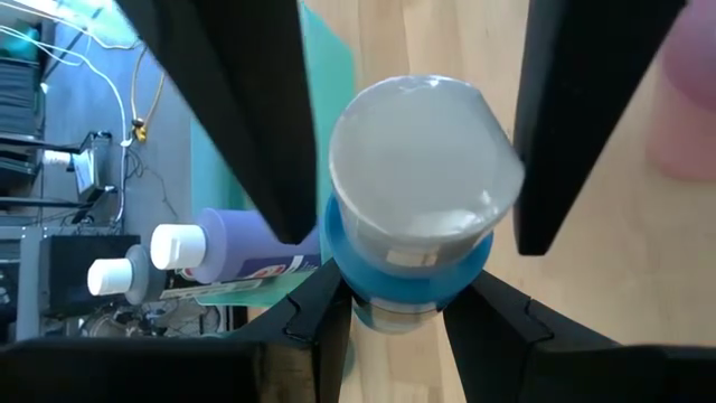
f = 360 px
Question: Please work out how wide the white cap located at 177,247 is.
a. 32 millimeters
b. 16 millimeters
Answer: a

